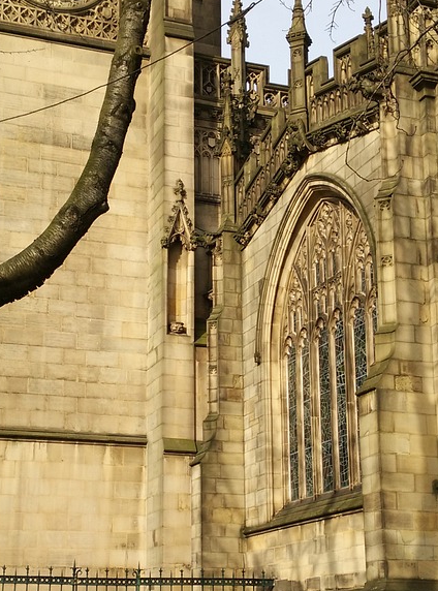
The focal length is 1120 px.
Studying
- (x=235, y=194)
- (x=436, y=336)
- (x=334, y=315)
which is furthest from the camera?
(x=235, y=194)

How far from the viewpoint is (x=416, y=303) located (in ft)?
62.2

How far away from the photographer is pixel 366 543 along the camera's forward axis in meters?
18.1

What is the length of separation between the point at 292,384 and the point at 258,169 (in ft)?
16.9

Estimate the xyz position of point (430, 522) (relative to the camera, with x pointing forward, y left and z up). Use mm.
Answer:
(17784, -3363, -3611)

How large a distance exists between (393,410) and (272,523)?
226 inches

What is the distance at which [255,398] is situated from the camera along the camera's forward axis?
81.2 ft

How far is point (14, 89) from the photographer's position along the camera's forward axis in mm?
26812

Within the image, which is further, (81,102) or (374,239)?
(81,102)

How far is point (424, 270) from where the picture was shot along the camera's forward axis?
1918cm

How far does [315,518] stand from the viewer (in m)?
20.9

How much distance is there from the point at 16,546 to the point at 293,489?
6.12m

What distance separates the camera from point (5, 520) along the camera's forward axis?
23.9 metres

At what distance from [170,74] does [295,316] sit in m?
6.86

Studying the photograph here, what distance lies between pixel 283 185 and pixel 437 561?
9.76 meters

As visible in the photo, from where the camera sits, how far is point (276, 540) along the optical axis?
2265cm

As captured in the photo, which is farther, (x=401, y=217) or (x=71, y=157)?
(x=71, y=157)

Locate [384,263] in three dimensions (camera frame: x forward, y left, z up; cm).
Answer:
(1911, -280, 52)

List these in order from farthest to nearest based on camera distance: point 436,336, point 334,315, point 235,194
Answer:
point 235,194 > point 334,315 > point 436,336

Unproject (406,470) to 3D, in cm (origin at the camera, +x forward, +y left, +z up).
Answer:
(1789, -300, -280)

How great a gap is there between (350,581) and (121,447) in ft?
25.1

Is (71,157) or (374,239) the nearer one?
(374,239)

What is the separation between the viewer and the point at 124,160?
27.5 m
